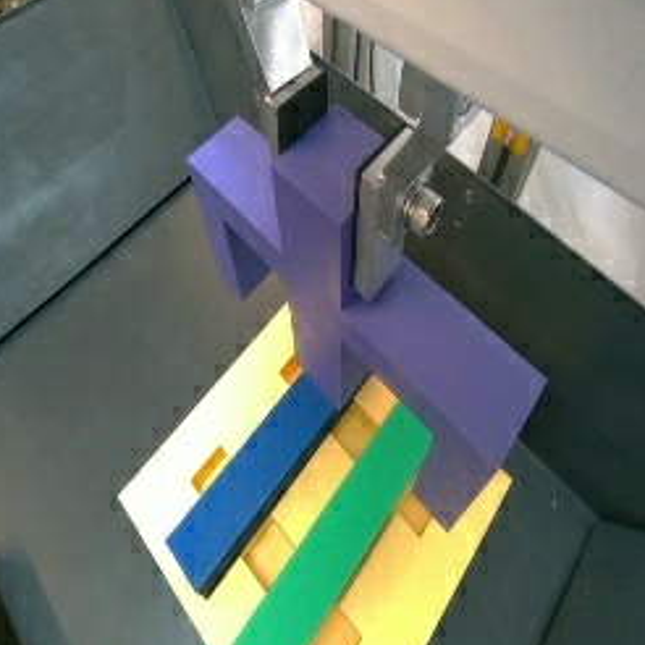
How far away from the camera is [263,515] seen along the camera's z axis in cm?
31.6

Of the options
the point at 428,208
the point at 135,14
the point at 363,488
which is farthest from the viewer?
the point at 135,14

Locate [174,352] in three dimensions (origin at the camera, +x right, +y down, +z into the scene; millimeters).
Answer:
(-160, 25, 439)

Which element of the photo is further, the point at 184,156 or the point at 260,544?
the point at 184,156

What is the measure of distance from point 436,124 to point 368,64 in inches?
18.70

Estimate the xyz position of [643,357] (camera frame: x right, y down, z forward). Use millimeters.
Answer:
(236, 20, 304)

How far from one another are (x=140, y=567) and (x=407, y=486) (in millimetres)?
240

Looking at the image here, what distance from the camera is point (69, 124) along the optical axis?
465 mm

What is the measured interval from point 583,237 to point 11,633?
57.7 cm

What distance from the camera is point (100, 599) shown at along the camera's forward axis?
34.5cm

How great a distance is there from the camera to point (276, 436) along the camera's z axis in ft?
1.05

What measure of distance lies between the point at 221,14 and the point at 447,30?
466mm

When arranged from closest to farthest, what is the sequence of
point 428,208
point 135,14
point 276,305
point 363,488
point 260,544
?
point 428,208
point 363,488
point 260,544
point 276,305
point 135,14

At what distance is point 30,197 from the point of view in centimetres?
44.7

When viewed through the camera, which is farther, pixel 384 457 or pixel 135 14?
pixel 135 14

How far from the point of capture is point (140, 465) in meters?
0.39

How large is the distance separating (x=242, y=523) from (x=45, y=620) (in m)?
0.20

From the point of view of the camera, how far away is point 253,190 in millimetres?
178

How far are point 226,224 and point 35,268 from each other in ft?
1.23

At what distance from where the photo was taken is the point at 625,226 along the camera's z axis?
383 mm

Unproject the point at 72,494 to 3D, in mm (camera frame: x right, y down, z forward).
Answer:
(-237, 122, 379)

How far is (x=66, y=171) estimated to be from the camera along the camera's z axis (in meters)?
0.46

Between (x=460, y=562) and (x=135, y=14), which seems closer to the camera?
(x=460, y=562)
